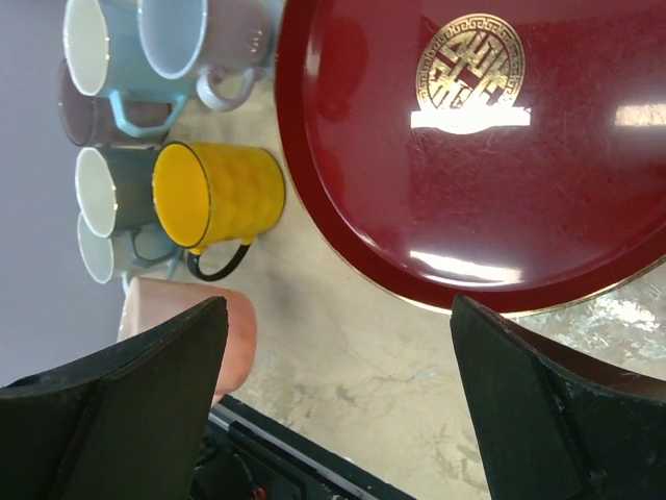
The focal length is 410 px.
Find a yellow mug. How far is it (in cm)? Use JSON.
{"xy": [215, 192], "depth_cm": 31.2}
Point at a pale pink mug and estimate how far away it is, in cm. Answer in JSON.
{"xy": [153, 301], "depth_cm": 27.5}
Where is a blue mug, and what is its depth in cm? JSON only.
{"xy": [107, 61], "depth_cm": 31.6}
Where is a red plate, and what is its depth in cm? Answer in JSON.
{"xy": [475, 153], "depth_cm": 26.2}
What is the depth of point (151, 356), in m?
0.09
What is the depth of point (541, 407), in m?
0.08
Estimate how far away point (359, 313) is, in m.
0.35
